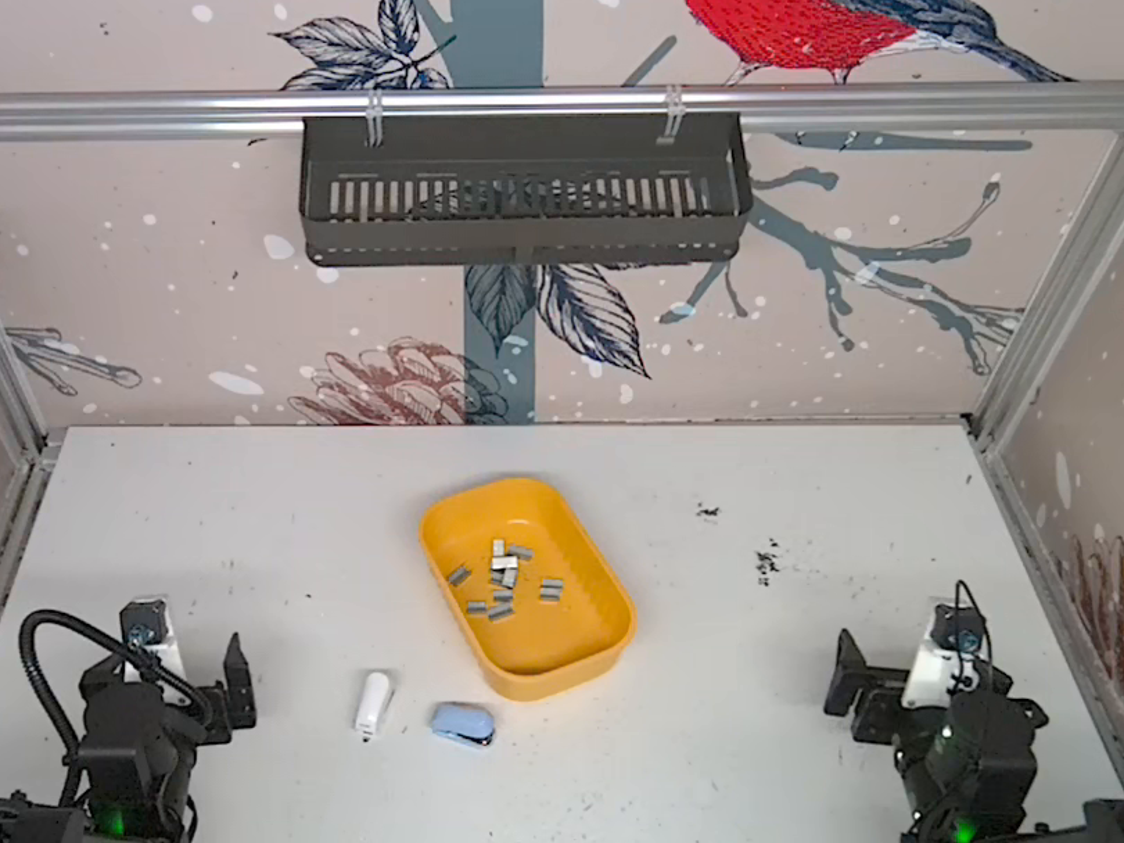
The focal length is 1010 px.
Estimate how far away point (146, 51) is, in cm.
91.8
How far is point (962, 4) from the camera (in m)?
0.898
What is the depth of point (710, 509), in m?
1.151
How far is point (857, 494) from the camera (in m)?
1.178
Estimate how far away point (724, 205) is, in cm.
94.2
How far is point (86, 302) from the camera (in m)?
1.129
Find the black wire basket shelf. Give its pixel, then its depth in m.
(409, 197), 1.081 m
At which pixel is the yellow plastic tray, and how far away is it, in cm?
(538, 603), 107.8 cm
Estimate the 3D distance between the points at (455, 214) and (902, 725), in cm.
65.6
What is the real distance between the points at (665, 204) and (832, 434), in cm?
44.5
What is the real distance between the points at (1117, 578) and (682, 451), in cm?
47.5
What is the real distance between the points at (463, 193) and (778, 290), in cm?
37.4
